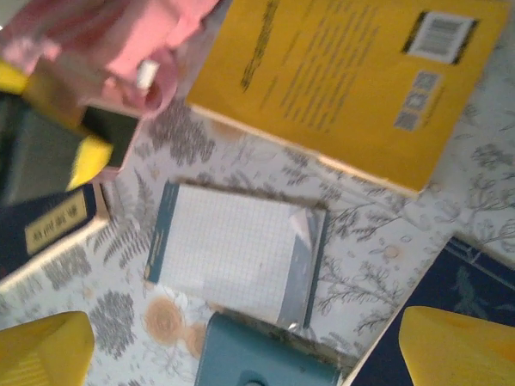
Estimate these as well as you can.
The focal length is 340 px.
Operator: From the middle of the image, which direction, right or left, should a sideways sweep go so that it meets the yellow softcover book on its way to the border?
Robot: right
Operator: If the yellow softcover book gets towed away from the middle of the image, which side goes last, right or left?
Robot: left
